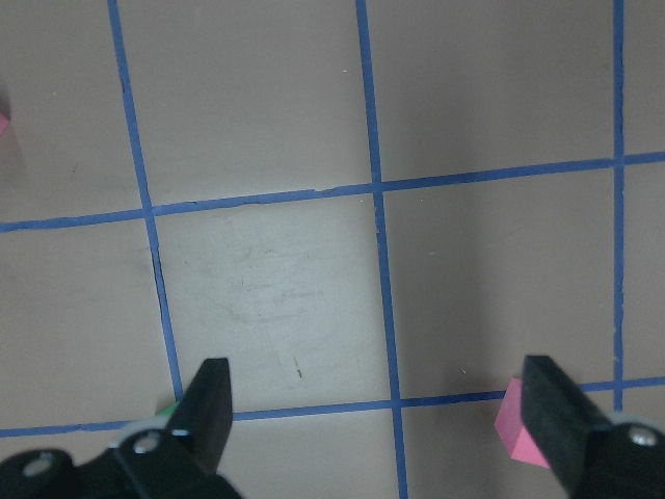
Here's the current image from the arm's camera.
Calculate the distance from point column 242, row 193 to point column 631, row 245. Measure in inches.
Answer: 15.8
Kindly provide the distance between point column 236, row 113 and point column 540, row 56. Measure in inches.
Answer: 11.8
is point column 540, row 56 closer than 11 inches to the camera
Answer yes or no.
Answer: no
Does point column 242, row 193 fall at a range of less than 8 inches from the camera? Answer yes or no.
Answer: no
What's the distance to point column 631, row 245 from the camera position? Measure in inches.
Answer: 19.5
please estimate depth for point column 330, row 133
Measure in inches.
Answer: 19.1
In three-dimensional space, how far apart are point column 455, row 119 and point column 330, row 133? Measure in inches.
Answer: 4.9
